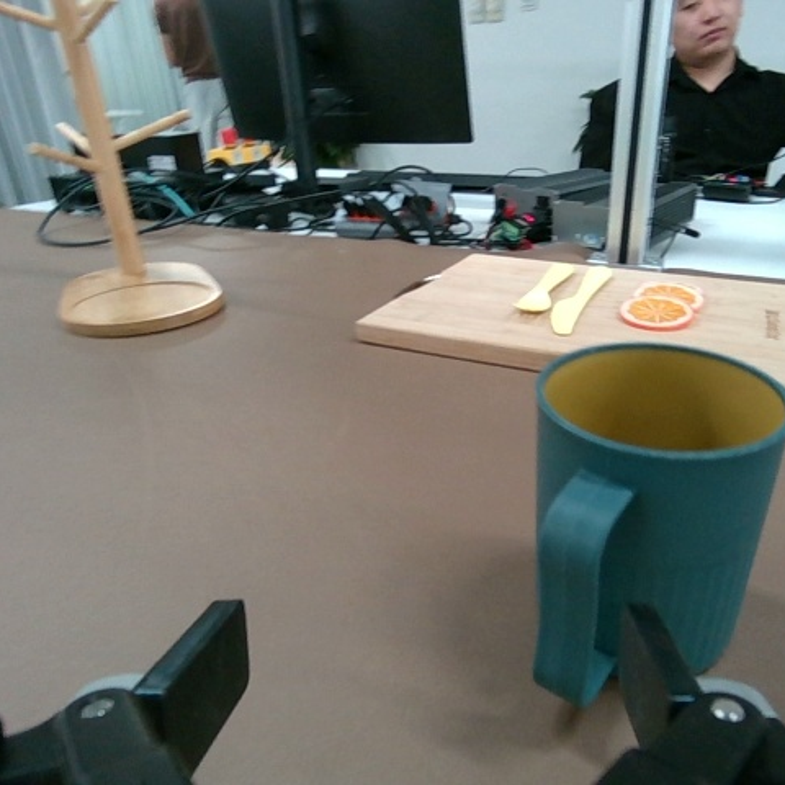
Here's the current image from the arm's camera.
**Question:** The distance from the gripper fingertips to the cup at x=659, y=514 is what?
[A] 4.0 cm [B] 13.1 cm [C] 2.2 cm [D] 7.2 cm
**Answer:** D

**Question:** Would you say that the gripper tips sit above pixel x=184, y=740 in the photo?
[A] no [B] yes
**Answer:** B

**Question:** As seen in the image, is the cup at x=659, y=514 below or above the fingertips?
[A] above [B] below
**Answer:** A

